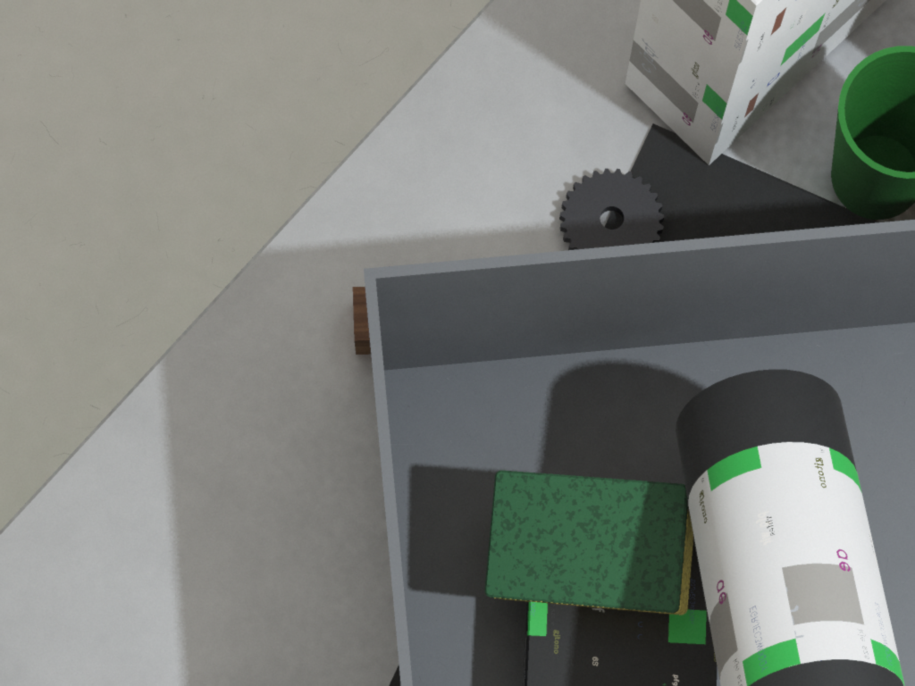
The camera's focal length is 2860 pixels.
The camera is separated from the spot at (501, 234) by 142 centimetres.
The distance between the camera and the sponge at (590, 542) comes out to 129 centimetres.
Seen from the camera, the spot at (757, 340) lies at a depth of 140 centimetres.
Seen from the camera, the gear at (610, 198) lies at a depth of 141 centimetres.
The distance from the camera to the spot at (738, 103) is 135 centimetres.
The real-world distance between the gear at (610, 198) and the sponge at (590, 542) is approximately 20 centimetres.
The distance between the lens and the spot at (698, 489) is 125 centimetres.
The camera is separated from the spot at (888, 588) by 137 centimetres.
